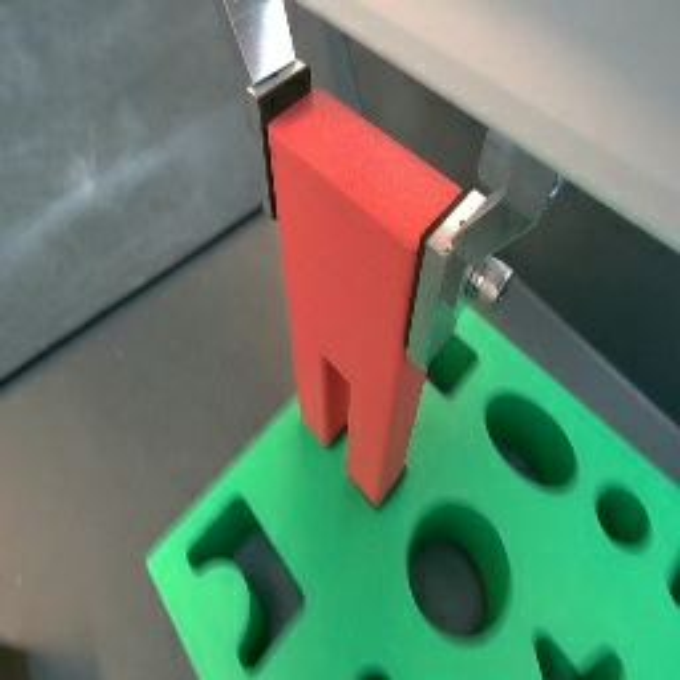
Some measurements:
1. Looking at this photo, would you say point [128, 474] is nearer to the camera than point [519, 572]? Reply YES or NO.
NO
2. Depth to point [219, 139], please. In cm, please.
40.3
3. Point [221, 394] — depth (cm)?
32.7
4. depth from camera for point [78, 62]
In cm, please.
36.1
